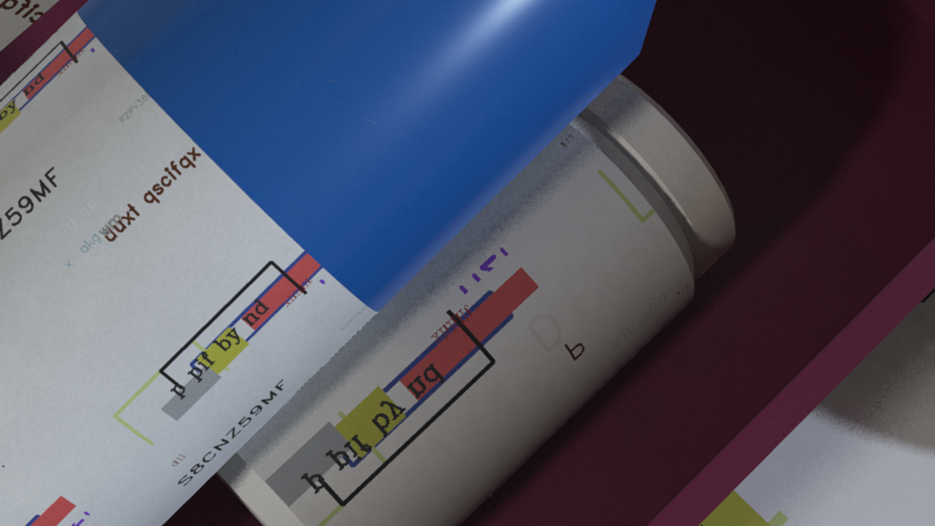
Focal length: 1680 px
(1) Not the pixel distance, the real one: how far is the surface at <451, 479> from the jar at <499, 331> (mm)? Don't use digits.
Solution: thirty-six millimetres
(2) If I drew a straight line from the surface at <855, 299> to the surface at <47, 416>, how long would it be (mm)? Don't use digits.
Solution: two hundred thirty-eight millimetres
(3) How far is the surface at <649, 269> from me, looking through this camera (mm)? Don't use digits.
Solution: four hundred millimetres
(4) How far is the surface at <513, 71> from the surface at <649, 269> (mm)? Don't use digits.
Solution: ninety-three millimetres
